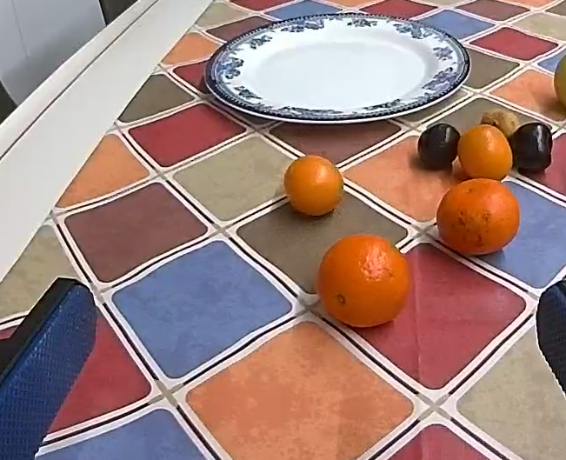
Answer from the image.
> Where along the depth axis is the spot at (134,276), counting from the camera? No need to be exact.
about 11 inches
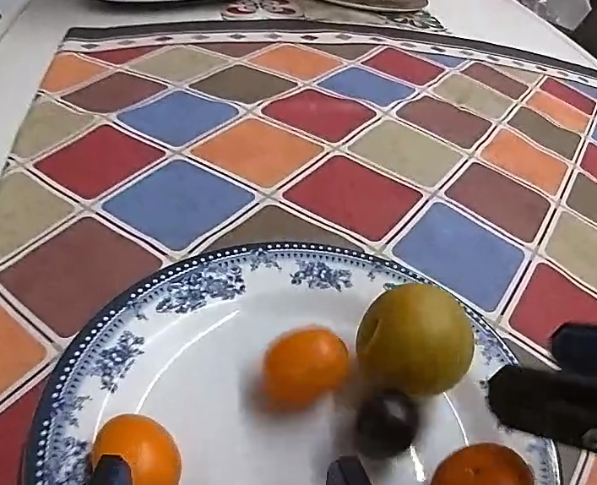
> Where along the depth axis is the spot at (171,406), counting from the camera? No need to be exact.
about 8 inches
